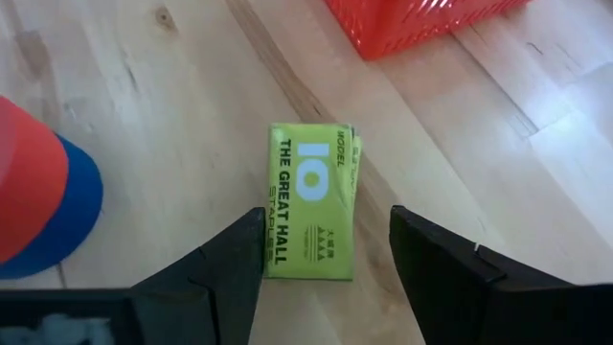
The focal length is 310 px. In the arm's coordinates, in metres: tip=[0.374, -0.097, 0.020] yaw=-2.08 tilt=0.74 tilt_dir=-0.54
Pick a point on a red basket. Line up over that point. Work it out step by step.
Red basket: pixel (386, 25)
Where the gripper would land: (334, 224)
Gap right in the image ≈ 0.026 m
Gap up in the image ≈ 0.089 m
Image right, in the arm's axes = (cos(yaw), sin(yaw)) = (cos(-2.08), sin(-2.08)) = (-0.487, -0.873)
Image up, in the arm's axes = (-sin(yaw), cos(yaw)) = (0.873, -0.487)
Move = gap right × image right + gap up × image up = 0.026 × (-0.487, -0.873) + 0.089 × (0.873, -0.487) = (0.065, -0.066) m
Target = tip + move = (0.374, -0.097) + (0.065, -0.066) = (0.439, -0.163) m
Distance to move = √(0.065² + (-0.066)²) = 0.093 m
Lined up before moving (within 0.02 m)? 0.093 ≥ 0.02, so no
